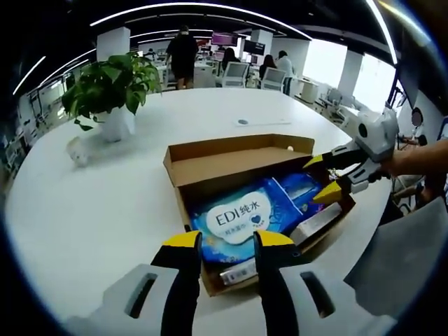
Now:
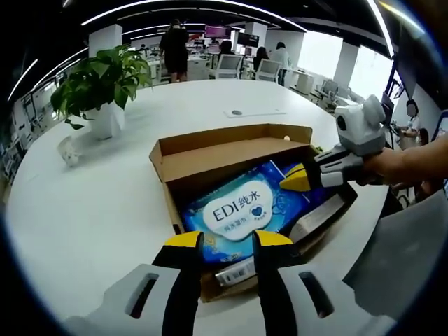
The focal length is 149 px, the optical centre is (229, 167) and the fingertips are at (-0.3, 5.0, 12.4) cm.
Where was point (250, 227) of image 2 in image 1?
[249, 233]
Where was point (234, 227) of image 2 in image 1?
[234, 231]
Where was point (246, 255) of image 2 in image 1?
[245, 257]
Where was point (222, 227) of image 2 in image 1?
[224, 231]
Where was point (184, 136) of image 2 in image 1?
[193, 143]
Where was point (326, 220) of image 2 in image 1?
[324, 225]
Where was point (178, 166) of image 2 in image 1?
[189, 172]
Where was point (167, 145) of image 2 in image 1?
[177, 152]
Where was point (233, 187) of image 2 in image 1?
[236, 196]
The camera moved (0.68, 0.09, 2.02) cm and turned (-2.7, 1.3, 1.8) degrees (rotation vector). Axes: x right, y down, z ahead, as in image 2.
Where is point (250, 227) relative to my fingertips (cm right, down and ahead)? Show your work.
Same point in image 1: (249, 233)
Lens distortion: small
Without the rotation = (249, 233) rotated by (2.7, -1.3, -1.8) degrees = (247, 224)
Shift in x = 247 - 250 = -3 px, too small to triangulate
Depth by eye ≈ 19.4 cm
Right of the camera ≈ 2.9 cm
Down from the camera ≈ 8.5 cm
Offset = (right, down, depth) - fingertips = (2.9, 8.5, 19.4) - (-0.3, 5.0, 12.4) = (3.2, 3.5, 7.0) cm
Would closing now pinch that exact spot? no
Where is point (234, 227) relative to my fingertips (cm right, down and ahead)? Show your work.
Same point in image 1: (234, 231)
Lens distortion: small
Without the rotation = (234, 231) rotated by (2.7, -1.3, -1.8) degrees = (232, 223)
Shift in y = 223 - 227 = -4 px, too small to triangulate
Depth by eye ≈ 19.4 cm
Right of the camera ≈ 0.7 cm
Down from the camera ≈ 8.3 cm
Offset = (right, down, depth) - fingertips = (0.7, 8.3, 19.4) - (-0.3, 5.0, 12.4) = (1.0, 3.3, 7.0) cm
Would closing now pinch that exact spot? no
